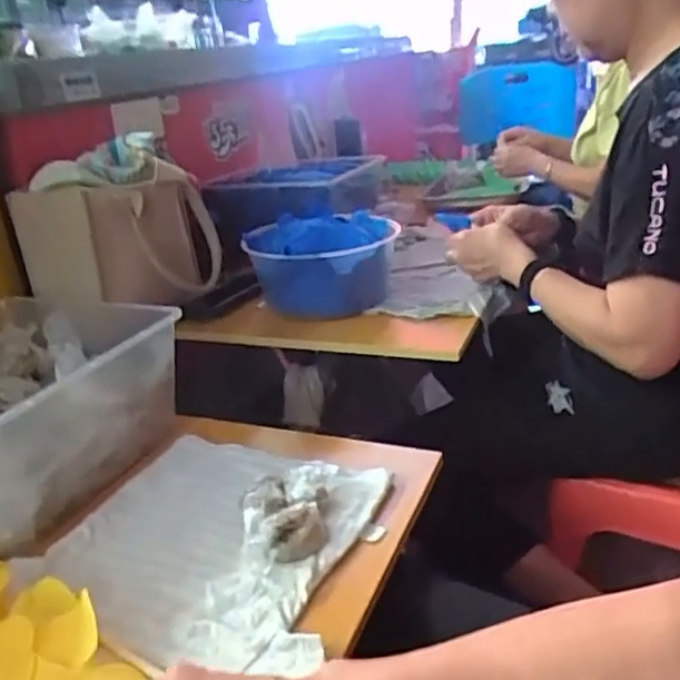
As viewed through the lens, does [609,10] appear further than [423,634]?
Yes

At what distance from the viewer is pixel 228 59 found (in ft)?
4.177

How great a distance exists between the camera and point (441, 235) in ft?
4.393

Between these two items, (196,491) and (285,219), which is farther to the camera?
(285,219)

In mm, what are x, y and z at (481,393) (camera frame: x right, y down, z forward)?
(214, 81, 1012)

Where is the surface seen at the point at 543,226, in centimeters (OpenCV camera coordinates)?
(31.2, -17.4, 102.4)

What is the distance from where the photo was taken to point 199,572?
1.809 feet

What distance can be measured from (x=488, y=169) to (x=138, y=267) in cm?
111.1

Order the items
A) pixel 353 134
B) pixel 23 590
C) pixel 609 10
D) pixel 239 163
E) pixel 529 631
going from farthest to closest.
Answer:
pixel 353 134 → pixel 239 163 → pixel 609 10 → pixel 23 590 → pixel 529 631

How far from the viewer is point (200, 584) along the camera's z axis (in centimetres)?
53.7

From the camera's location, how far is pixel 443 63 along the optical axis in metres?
2.530

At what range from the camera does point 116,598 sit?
531 millimetres

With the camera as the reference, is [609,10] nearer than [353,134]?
Yes

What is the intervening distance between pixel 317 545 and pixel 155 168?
0.576m

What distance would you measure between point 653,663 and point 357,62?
6.414 ft

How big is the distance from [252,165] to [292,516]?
109.9 cm

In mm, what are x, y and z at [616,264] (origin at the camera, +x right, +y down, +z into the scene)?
(310, -85, 751)

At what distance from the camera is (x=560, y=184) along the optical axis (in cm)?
152.4

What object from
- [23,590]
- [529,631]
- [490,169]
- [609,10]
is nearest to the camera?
[529,631]

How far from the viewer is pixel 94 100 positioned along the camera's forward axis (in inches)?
40.78

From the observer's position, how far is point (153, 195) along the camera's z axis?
87.3cm

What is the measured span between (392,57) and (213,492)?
2.008m

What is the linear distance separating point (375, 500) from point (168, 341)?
29.0 centimetres
